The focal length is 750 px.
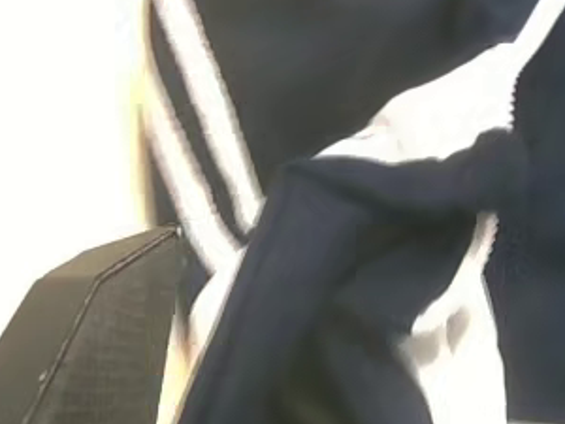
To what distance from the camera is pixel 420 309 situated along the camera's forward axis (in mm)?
186

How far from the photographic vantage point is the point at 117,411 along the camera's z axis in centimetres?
7.9

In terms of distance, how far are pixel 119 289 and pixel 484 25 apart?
0.171 metres

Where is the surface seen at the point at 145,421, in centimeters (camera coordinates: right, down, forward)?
(-1.6, 2.4, 8.8)

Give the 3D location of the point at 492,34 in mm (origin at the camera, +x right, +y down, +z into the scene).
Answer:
(63, -53, 217)

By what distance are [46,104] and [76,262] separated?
0.648ft

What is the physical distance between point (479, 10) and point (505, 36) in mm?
13

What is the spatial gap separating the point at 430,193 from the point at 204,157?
0.084 m

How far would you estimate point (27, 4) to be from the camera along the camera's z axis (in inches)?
11.73

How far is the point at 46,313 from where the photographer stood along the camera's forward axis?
0.244 feet

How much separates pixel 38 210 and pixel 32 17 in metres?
0.088

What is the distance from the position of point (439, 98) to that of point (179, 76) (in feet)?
0.298

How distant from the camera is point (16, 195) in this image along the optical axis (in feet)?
0.830

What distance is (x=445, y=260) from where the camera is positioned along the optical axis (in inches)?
7.47

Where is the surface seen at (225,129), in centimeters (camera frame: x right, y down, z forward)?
(-1.8, -2.6, 23.7)

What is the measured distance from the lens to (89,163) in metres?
0.257

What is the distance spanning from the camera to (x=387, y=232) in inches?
7.56

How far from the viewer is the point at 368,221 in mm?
192
